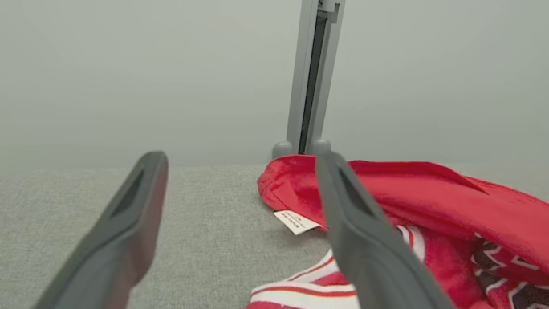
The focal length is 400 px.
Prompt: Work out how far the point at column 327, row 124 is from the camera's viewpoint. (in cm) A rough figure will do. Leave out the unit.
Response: 79

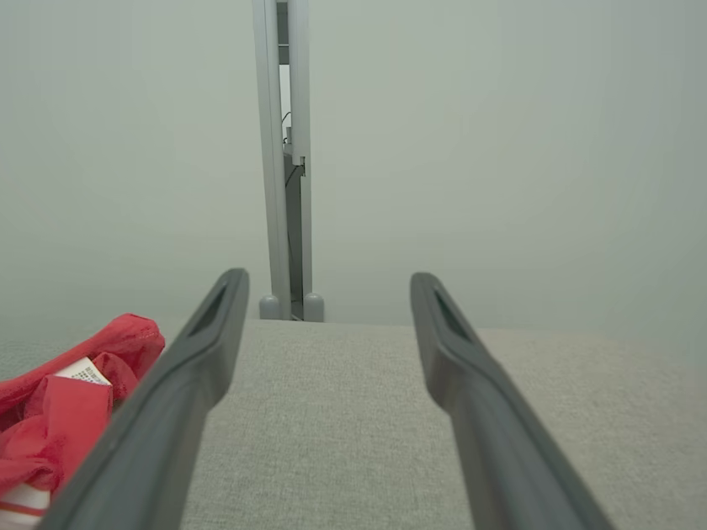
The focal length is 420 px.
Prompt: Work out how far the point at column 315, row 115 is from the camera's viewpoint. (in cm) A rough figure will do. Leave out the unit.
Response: 67

